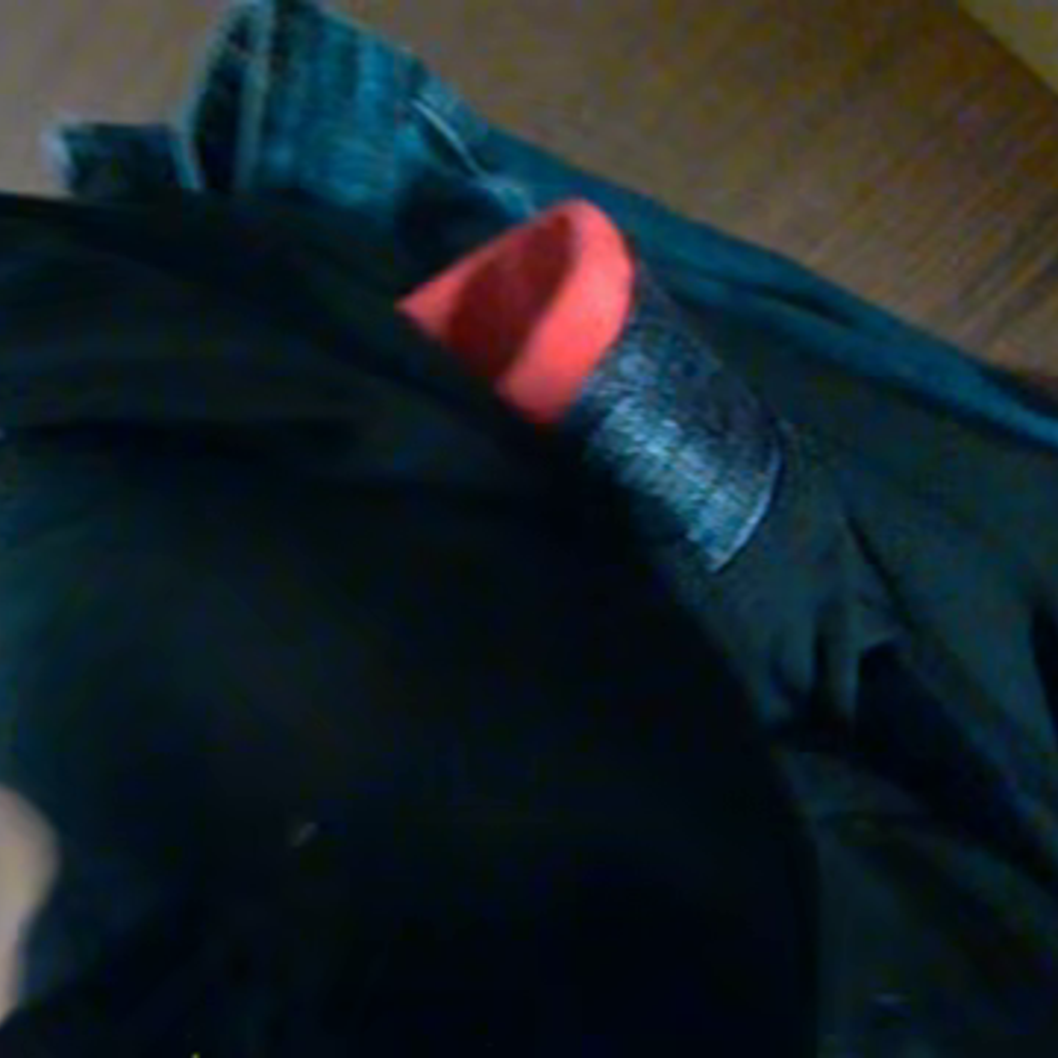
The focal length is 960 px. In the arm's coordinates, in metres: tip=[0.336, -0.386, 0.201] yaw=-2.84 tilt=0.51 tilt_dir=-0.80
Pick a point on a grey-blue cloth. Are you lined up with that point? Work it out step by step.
Grey-blue cloth: at (324, 119)
Where the gripper would land: (741, 657)
Offset right in the picture: about -0.103 m
Offset up in the picture: about 0.146 m
Picture right, in the arm's axes = (cos(yaw), sin(yaw)) = (cos(-2.84), sin(-2.84)) = (-0.955, -0.297)
Picture up, in the arm's axes = (-sin(yaw), cos(yaw)) = (0.297, -0.955)
Move = offset right * picture right + offset up * picture up = -0.103 * (-0.955, -0.297) + 0.146 * (0.297, -0.955) = (0.142, -0.109) m
New position = tip + move = (0.336, -0.386) + (0.142, -0.109) = (0.478, -0.495) m
Distance to move = sqrt(0.142^2 + (-0.109)^2) = 0.179 m
Lined up (within 0.02 m)? 0.179 >= 0.02, so no
